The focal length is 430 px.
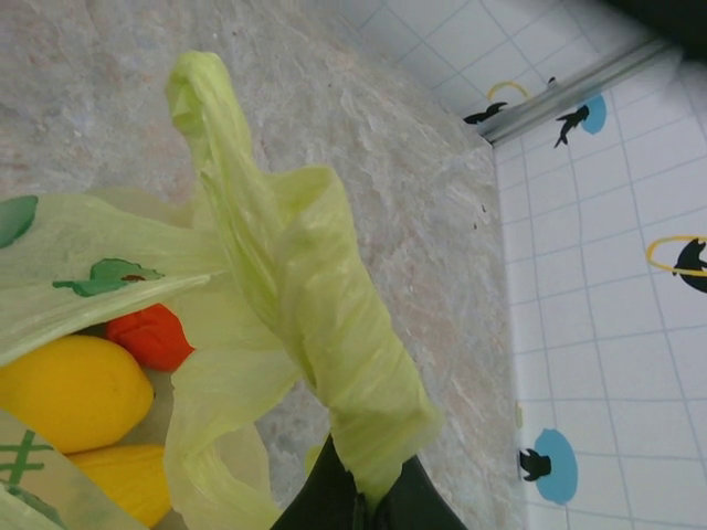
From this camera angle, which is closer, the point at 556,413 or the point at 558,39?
the point at 556,413

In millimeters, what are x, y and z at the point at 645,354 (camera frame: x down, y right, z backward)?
(110, 356, -529)

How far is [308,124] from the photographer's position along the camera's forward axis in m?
0.474

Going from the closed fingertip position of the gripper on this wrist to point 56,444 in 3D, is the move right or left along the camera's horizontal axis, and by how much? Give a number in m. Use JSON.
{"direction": "left", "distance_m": 0.146}

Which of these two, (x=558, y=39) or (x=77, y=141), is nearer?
(x=77, y=141)

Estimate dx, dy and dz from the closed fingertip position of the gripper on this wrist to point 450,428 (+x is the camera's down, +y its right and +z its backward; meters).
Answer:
(0.150, 0.102, -0.391)

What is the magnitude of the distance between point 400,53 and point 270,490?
64.6cm

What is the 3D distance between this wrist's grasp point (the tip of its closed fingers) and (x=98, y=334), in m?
0.223

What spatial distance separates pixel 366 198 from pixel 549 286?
1.107 ft

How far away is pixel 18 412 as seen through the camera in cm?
19.4

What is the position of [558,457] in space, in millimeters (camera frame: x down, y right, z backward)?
(253, 264, -564)

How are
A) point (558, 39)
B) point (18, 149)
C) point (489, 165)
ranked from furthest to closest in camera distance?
point (489, 165) → point (558, 39) → point (18, 149)

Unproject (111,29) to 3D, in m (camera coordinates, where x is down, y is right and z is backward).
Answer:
(-0.192, -0.201, -0.347)

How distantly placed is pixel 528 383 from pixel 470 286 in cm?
17.4

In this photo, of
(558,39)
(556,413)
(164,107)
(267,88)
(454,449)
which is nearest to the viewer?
(164,107)

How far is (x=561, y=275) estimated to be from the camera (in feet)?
2.121

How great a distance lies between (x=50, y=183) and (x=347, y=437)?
0.307 metres

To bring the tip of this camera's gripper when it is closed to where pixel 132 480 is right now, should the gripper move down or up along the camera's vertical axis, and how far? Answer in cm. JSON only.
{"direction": "down", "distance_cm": 7.7}

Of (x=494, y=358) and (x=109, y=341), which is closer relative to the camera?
(x=109, y=341)

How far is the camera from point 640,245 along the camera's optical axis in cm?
57.5

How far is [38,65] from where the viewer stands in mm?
302

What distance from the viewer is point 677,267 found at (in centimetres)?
53.5

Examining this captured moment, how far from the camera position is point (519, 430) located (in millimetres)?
608

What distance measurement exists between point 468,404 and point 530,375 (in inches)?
6.29

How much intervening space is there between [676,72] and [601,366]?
0.437 metres

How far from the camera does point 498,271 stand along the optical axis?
669 millimetres

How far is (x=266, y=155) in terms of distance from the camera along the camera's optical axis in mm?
421
